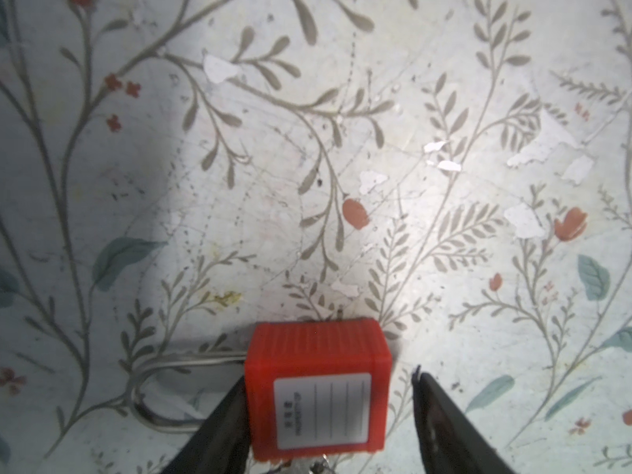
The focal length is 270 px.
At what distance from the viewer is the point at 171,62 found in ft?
0.249

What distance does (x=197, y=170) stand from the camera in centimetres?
8.4

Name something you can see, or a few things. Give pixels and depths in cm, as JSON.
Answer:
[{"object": "blurred label", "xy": [322, 410], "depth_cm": 8.4}, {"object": "red padlock", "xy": [315, 352], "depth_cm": 8.3}]

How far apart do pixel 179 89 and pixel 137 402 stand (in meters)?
0.107

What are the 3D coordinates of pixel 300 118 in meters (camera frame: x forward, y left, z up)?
(0.080, 0.005, 0.033)

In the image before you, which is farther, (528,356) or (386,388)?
(528,356)

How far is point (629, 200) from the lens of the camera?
0.292ft

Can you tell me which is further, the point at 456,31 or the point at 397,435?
the point at 397,435

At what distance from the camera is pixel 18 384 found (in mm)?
103

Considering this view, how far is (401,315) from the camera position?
0.100 metres

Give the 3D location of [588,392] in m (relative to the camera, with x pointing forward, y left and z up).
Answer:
(0.114, -0.126, -0.067)

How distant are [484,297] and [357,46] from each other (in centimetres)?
9.3

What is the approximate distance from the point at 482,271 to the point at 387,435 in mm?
80

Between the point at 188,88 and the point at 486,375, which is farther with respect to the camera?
the point at 486,375

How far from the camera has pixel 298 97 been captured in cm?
7.9

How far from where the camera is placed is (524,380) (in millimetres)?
111

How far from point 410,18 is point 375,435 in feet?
0.399

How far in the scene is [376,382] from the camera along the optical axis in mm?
82
